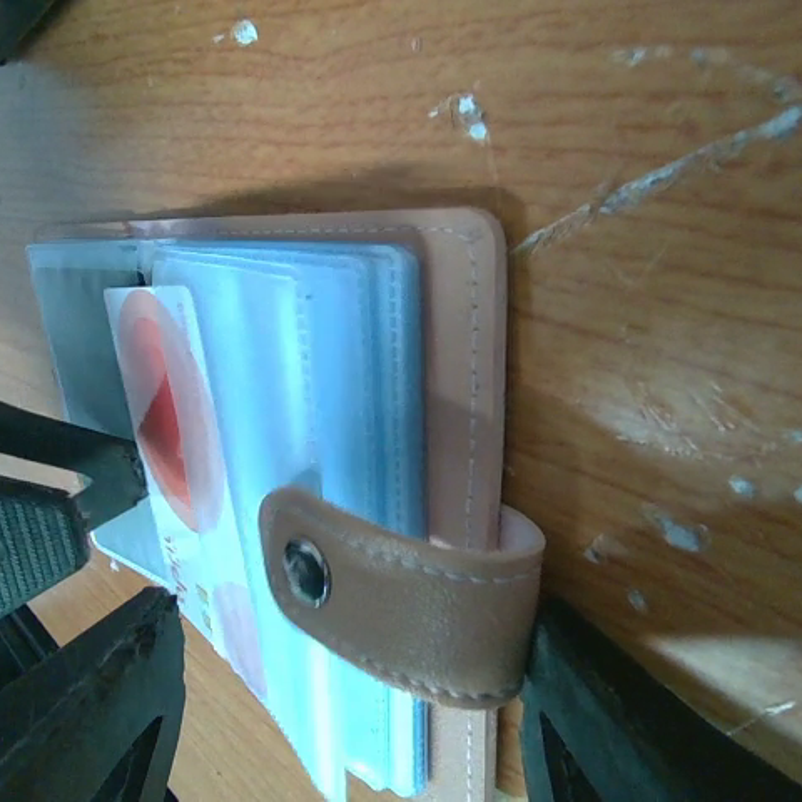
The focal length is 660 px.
**To come in line with the stationary gripper, must the tan cover @ (460,385) move to the left?**
yes

**For the snap strap @ (401,592) to reach the location of the tan cover @ (460,385), what distances along the camera's left/right, up/down and forward/back are needed? (Unit: m) Positive means right and up and forward.**
(+0.009, +0.025, +0.010)

